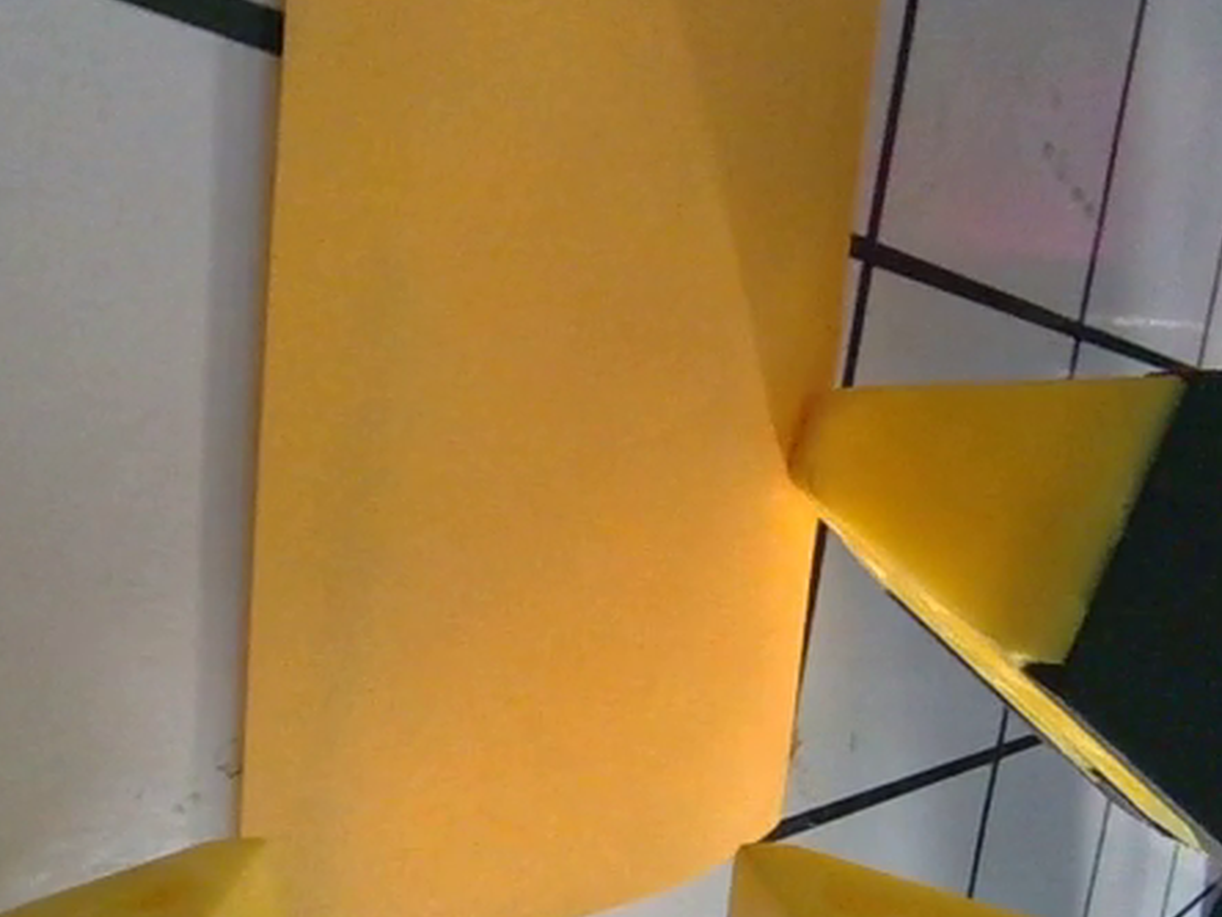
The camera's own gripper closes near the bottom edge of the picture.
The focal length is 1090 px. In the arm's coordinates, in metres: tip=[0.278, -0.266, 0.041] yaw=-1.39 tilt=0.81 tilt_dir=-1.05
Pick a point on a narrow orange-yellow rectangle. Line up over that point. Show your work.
Narrow orange-yellow rectangle: at (532, 381)
Going straight down, the gripper lands at: (292, 773)
Offset right in the image ≈ 0.035 m
Offset up in the image ≈ 0.039 m
Image right, in the arm's axes = (cos(yaw), sin(yaw)) = (cos(-1.39), sin(-1.39)) = (0.180, -0.984)
Image up, in the arm's axes = (-sin(yaw), cos(yaw)) = (0.984, 0.180)
Move = offset right × image right + offset up × image up = 0.035 × (0.180, -0.984) + 0.039 × (0.984, 0.180) = (0.045, -0.027) m
New position = tip + move = (0.278, -0.266) + (0.045, -0.027) = (0.323, -0.293) m
Distance to move = √(0.045² + (-0.027)²) = 0.052 m
Already lined up (within 0.02 m)? 0.052 ≥ 0.02, so no
